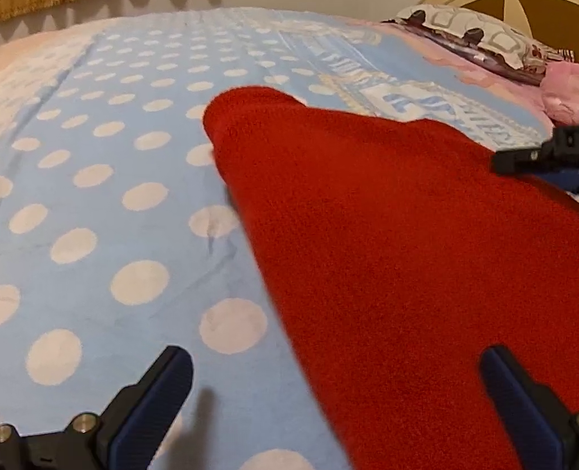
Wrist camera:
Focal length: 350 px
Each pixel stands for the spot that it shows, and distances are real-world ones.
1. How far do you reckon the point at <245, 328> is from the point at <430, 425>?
8.7 centimetres
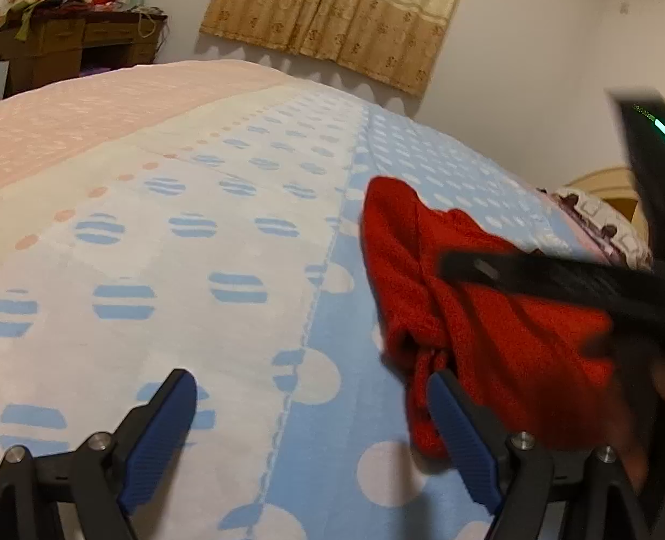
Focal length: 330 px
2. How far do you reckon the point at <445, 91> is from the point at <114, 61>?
216.2 centimetres
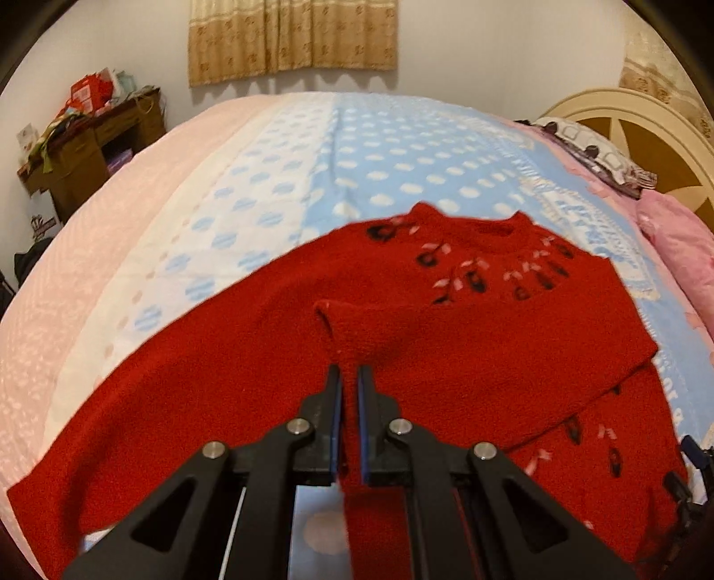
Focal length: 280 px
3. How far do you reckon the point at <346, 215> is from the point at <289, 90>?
197.3 centimetres
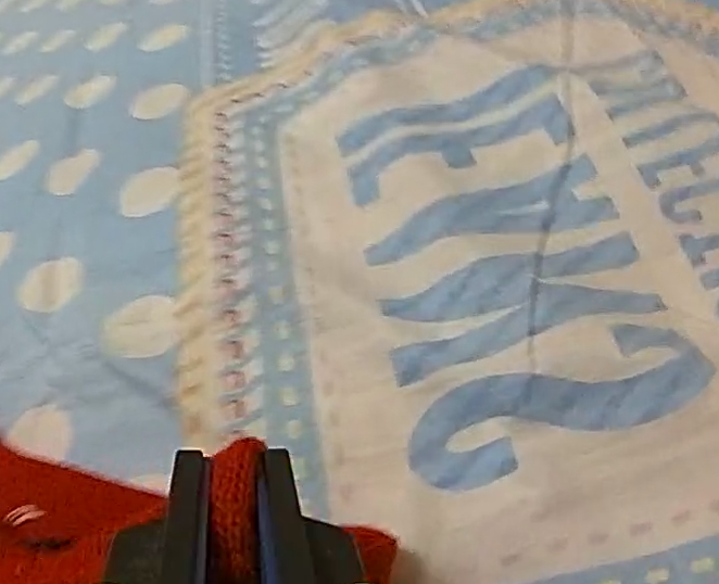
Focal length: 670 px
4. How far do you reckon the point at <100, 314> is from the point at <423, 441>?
13.3 centimetres
